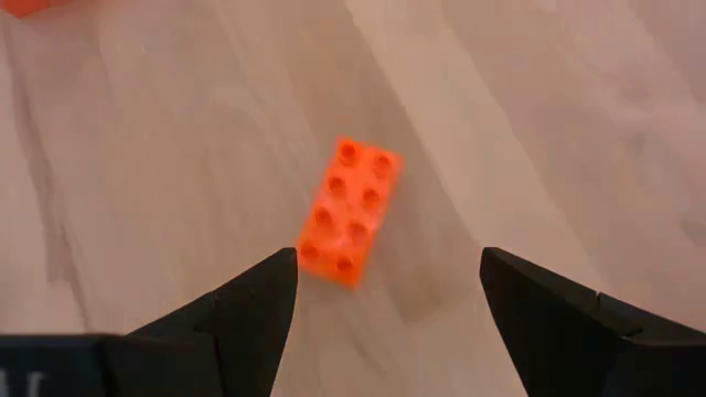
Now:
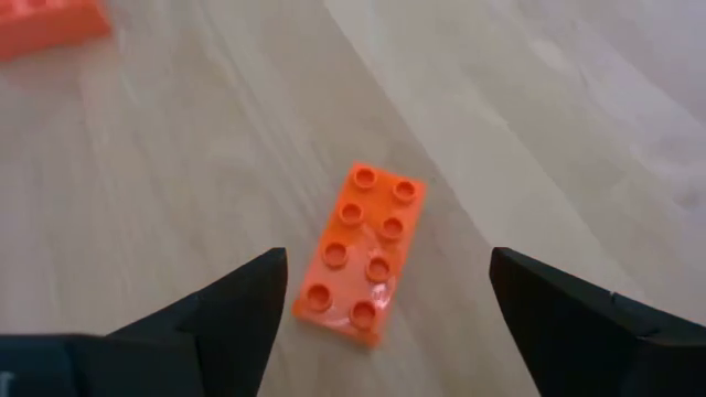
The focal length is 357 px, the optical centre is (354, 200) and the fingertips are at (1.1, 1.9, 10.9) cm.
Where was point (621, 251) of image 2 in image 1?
[564, 192]
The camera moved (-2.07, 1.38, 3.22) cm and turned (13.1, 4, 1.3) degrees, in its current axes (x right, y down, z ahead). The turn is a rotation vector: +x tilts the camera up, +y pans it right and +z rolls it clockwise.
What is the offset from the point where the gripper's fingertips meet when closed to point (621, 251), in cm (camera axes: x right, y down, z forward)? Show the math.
Same point in image 1: (564, 192)
Lens distortion: small
With the camera's turn undone = (564, 192) rotated by (-13.1, -4, -1.3) degrees = (536, 269)
Disparity in x = 536 - 621 = -85 px
Pixels from centre = 536 - 354 = 182 px
Depth = (focal length * move right - pixels from centre * move ahead) / disparity = (357 * (-2.07) - 182 * 3.22) / (-85) = (-738.99 - 586.04) / (-85) = -1325.03 / (-85) = 15.6 cm
Right of the camera = (x - centre x) * depth / focal length = (621 - 354) * 15.6 / 357 = 11.7 cm
Down from the camera = (y - centre y) * depth / focal length = (251 - 200) * 15.6 / 357 = 2.2 cm
From the fingertips = (right, down, depth) - fingertips = (11.7, 2.2, 15.6) - (1.1, 1.9, 10.9) = (10.6, 0.3, 4.7) cm
Is that point where the fingertips would close? no
